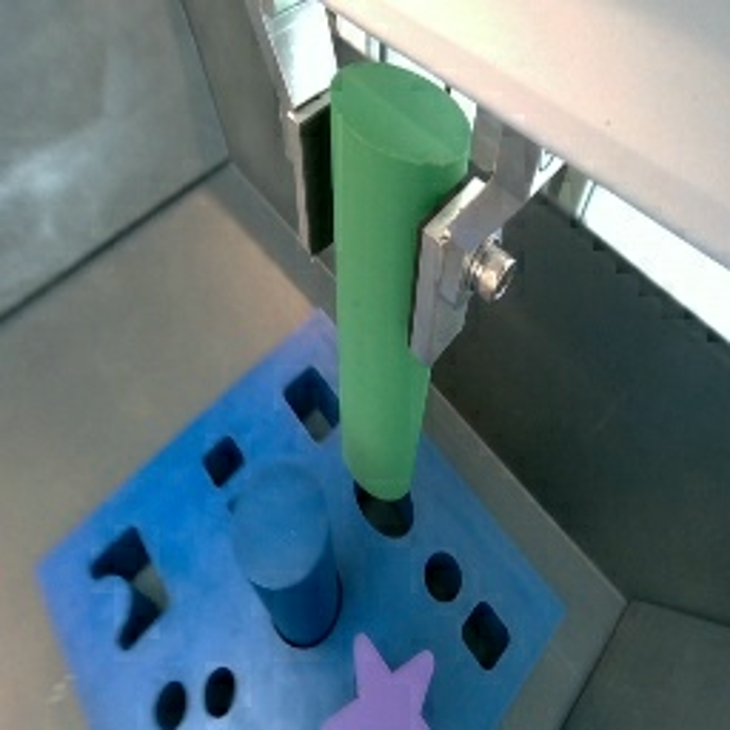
**Question:** Depth-wise, point (625, 457) or point (89, 289): which comes first?
**Answer:** point (625, 457)

**Question:** Depth-wise, point (386, 223) or point (55, 580): which comes first?
**Answer:** point (386, 223)

**Question:** How far off is point (543, 617) from point (89, 289) in inches? Leave out the unit.
**Answer:** 17.2

